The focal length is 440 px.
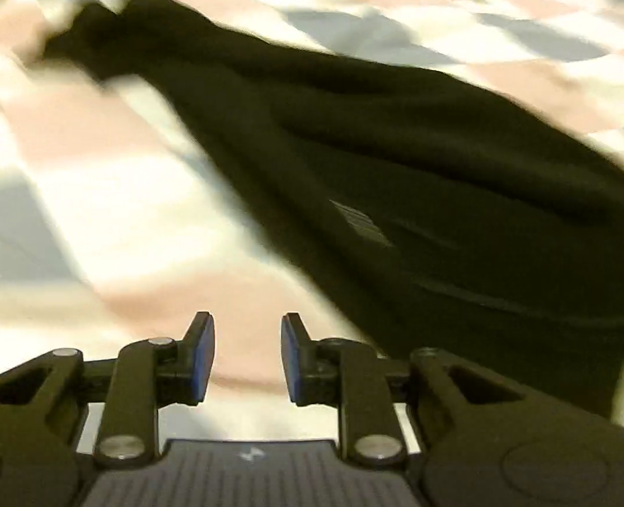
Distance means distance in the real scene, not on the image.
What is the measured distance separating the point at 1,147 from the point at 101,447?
0.36 m

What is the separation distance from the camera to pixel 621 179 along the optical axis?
0.38m

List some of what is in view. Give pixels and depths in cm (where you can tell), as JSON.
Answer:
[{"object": "black garment", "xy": [407, 170]}, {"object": "checked bedspread", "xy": [38, 193], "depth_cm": 28.5}]

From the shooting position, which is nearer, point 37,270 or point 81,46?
point 37,270

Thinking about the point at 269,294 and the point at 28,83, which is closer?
the point at 269,294

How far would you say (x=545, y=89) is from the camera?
0.45 meters

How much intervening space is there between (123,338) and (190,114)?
0.625 feet

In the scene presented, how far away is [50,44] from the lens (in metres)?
0.37

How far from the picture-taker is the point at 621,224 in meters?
0.34

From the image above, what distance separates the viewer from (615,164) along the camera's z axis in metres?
0.39

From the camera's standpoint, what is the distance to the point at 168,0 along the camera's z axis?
1.318 ft

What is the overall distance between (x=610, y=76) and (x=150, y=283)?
0.61 m

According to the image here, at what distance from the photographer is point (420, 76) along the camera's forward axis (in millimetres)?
380

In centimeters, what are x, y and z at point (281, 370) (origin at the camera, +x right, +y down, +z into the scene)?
(-1.8, 7.4, 26.8)

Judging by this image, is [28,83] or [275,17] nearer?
[28,83]

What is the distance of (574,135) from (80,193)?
505 millimetres

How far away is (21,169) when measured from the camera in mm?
292

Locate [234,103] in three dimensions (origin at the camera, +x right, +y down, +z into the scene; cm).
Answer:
(-6.2, -12.4, 34.1)
